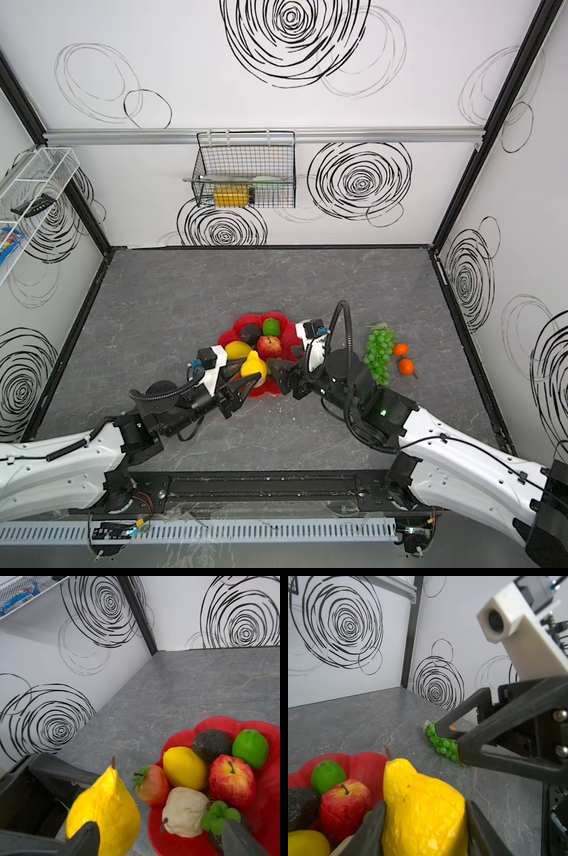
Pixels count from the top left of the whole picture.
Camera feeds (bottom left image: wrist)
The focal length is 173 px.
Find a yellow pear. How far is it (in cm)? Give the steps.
Location: (105, 811)
Opposite edges: (83, 791), (137, 837)
Apparent size = √((137 - 83)² + (837 - 791)²) = 71 px
Actual size ≈ 5.0 cm
Distance from the camera = focal length × actual size / apparent size = 173 × 5.0 / 71 = 12.2 cm
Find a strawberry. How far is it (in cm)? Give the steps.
Location: (150, 786)
Opposite edges: (135, 786), (169, 784)
Apparent size = √((169 - 135)² + (786 - 784)²) = 34 px
Actual size ≈ 5.4 cm
Distance from the camera = focal length × actual size / apparent size = 173 × 5.4 / 34 = 27.5 cm
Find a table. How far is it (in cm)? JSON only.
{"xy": [266, 683], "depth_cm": 41.9}
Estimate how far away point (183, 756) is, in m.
0.297
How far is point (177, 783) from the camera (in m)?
0.292
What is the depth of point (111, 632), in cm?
71.7
